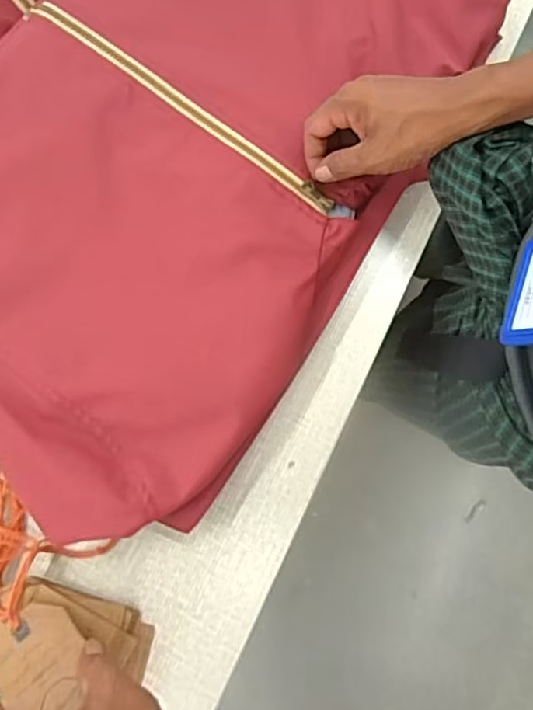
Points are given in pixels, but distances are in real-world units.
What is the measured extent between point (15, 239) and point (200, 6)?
0.25 m

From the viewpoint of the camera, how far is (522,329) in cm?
33.0

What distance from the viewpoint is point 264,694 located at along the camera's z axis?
49.65 inches

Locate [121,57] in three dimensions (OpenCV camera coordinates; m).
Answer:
(-0.122, -0.253, 0.456)

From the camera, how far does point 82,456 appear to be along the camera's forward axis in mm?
446

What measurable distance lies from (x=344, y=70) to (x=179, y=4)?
0.507ft

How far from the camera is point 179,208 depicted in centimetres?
45.8

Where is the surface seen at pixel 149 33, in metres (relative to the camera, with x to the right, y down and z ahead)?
(-0.100, -0.278, 0.459)

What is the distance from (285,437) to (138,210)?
0.726 feet

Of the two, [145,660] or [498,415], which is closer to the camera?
[498,415]

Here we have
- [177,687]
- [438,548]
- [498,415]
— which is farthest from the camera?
[438,548]

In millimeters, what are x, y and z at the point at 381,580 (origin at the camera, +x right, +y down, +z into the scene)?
(232, 419, 1288)

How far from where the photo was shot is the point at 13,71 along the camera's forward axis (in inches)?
17.86

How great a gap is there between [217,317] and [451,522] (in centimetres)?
97.5

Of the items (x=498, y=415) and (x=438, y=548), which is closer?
(x=498, y=415)

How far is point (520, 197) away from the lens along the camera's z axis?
396 mm

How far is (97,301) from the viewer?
45.1cm

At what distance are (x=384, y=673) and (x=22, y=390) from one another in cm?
108.6

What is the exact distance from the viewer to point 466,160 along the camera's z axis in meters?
0.39

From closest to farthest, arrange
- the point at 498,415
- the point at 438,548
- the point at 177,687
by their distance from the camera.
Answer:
1. the point at 498,415
2. the point at 177,687
3. the point at 438,548

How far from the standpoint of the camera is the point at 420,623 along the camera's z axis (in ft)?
4.20

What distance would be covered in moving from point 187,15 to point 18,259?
24.9 centimetres
